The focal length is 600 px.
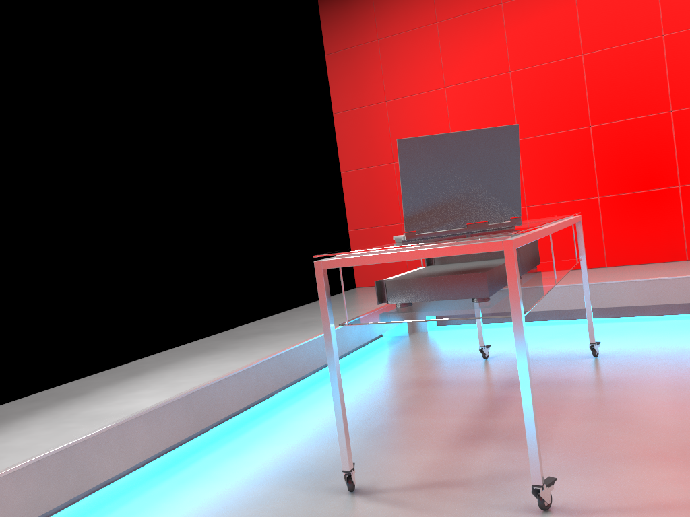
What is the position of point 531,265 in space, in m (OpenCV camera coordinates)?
(0.75, 0.03, 2.40)

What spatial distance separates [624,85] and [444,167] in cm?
306

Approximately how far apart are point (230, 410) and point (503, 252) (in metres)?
1.21

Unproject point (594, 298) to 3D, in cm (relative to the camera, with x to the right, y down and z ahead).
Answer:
(148, 24, 354)

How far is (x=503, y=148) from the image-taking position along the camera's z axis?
5.40 feet

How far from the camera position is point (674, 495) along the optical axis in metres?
1.46

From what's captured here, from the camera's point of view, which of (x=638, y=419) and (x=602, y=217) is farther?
(x=602, y=217)

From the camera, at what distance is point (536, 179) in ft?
14.4

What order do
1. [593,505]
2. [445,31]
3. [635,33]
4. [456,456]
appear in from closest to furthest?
[593,505], [456,456], [635,33], [445,31]

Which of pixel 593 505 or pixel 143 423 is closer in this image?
pixel 593 505

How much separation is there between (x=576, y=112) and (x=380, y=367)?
239 cm

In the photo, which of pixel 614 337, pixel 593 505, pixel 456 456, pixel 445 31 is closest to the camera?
pixel 593 505

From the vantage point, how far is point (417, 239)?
1766mm

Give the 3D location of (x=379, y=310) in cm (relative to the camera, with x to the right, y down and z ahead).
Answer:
(11, 17, 191)

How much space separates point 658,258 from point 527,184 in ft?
3.35

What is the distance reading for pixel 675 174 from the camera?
398 centimetres

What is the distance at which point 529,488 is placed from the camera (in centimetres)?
160

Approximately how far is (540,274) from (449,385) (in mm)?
687

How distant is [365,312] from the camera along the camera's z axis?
11.8ft

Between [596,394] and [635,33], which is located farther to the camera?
[635,33]

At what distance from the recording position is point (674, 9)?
3889 mm

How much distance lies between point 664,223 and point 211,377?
3.26 metres

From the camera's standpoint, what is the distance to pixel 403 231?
490 cm
